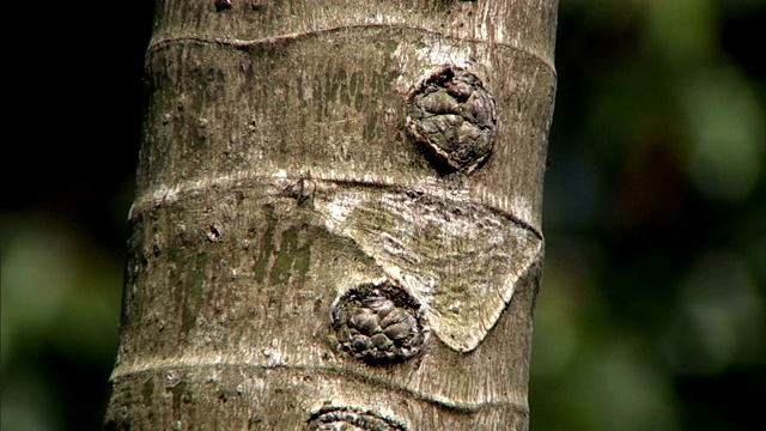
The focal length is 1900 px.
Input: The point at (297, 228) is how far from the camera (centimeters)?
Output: About 53.2cm from the camera.
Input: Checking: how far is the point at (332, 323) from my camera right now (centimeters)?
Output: That's 52.4cm.
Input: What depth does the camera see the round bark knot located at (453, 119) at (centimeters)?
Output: Its depth is about 54.4cm.
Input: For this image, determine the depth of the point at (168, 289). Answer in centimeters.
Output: Estimated at 54.2cm.
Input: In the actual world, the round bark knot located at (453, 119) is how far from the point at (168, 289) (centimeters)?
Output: It's about 9.5cm.
